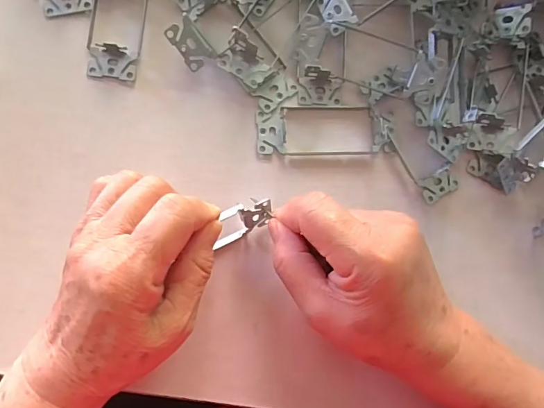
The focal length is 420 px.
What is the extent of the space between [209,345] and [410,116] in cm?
22.3

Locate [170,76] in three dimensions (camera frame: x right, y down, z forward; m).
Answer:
(-0.073, -0.092, 0.302)

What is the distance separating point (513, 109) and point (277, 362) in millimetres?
265

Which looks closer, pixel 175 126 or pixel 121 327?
pixel 121 327

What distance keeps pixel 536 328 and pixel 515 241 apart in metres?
0.069

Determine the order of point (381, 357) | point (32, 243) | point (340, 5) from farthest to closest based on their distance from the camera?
point (340, 5) → point (32, 243) → point (381, 357)

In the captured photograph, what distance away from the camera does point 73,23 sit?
0.296 meters

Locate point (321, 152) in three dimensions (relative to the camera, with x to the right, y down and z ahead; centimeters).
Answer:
(3.7, -3.9, 31.5)

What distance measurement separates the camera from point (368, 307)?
225 mm

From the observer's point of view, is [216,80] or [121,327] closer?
[121,327]

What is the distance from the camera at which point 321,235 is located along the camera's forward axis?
228 millimetres

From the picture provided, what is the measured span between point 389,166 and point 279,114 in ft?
0.303

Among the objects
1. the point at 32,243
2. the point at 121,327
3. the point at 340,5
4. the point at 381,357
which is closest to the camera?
the point at 121,327

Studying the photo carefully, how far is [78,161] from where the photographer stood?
291 millimetres

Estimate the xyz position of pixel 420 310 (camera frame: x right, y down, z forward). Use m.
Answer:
(0.082, 0.059, 0.231)

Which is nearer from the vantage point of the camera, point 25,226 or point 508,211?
point 25,226

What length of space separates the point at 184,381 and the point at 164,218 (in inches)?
5.11

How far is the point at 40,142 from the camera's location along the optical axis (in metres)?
0.288

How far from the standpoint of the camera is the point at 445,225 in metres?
0.317

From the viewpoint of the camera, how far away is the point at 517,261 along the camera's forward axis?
32.3 centimetres

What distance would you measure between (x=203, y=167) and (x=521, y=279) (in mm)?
256

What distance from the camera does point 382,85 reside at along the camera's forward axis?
321 millimetres

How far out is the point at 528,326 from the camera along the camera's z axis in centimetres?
32.2
